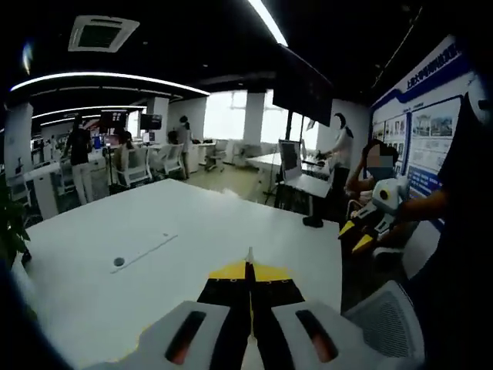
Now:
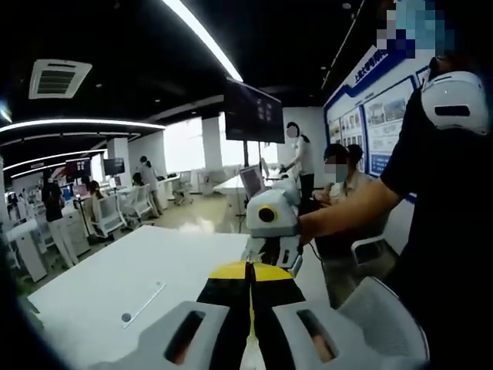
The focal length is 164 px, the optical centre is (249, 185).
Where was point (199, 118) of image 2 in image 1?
[245, 91]
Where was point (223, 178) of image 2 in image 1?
[259, 153]
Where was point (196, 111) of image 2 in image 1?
[243, 83]
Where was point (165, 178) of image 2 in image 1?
[200, 142]
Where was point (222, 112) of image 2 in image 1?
[269, 89]
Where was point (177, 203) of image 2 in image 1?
[207, 168]
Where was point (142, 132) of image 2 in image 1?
[184, 96]
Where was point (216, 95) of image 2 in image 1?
[265, 71]
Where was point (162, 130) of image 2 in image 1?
[206, 96]
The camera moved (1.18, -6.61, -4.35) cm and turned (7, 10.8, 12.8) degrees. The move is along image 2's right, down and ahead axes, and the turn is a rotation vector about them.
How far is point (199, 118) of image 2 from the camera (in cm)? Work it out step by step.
Match in image 1: (245, 91)
Lens distortion: too large to triangulate
Depth ≈ 509.7 cm
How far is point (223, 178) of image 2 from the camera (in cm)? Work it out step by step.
Match in image 1: (259, 153)
Lens distortion: small
Without the rotation = (259, 153) rotated by (-7, -10.8, -12.8) degrees = (223, 175)
Parallax in y = 175 - 178 = -3 px, too small to triangulate
Depth ≈ 505.1 cm
